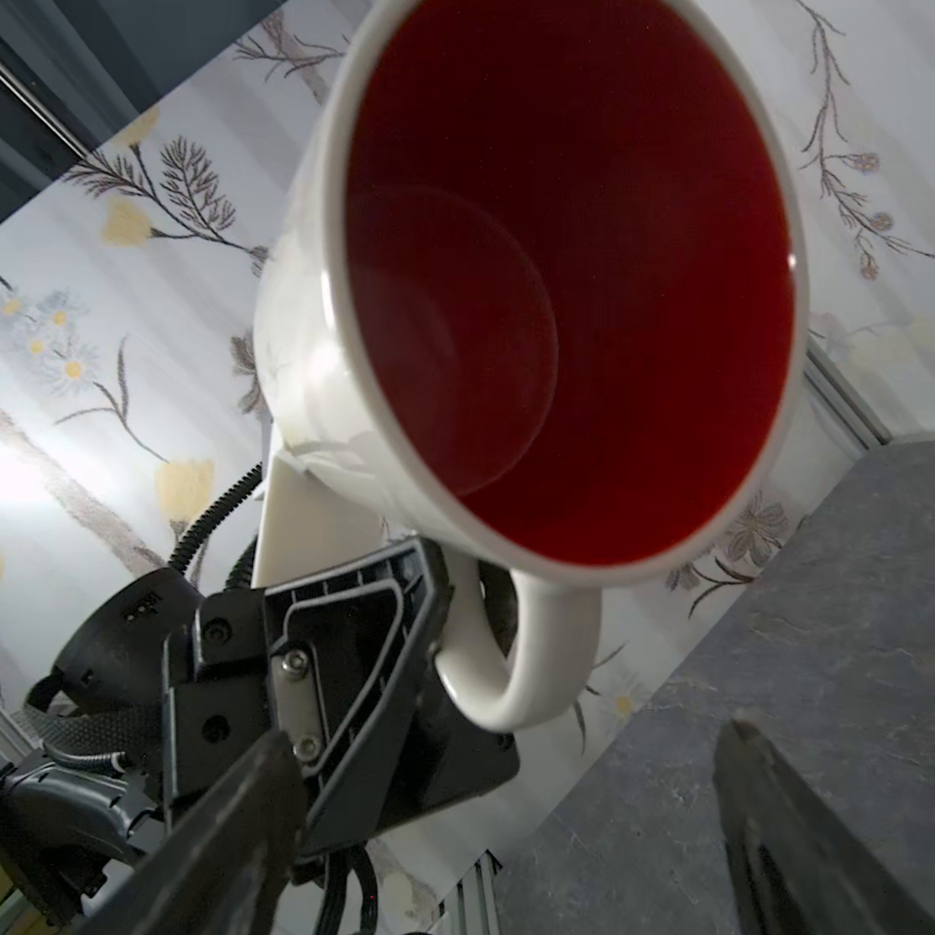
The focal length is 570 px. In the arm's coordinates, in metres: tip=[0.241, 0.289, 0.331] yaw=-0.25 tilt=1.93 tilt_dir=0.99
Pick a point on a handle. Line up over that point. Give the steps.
Handle: pixel (513, 696)
Spot straight below the gripper: below the image
Gap right in the image ≈ 0.008 m
Gap up in the image ≈ 0.003 m
Image right, in the arm's axes = (cos(yaw), sin(yaw)) = (cos(-0.25), sin(-0.25)) = (0.969, -0.247)
Image up, in the arm's axes = (-sin(yaw), cos(yaw)) = (0.247, 0.969)
Move = gap right × image right + gap up × image up = 0.008 × (0.969, -0.247) + 0.003 × (0.247, 0.969) = (0.008, 0.001) m
Goal = tip + move = (0.241, 0.289) + (0.008, 0.001) = (0.249, 0.290) m
Length of the move = √(0.008² + 0.001²) = 0.008 m
Lined up before moving (within 0.02 m)? 0.008 < 0.02, so yes
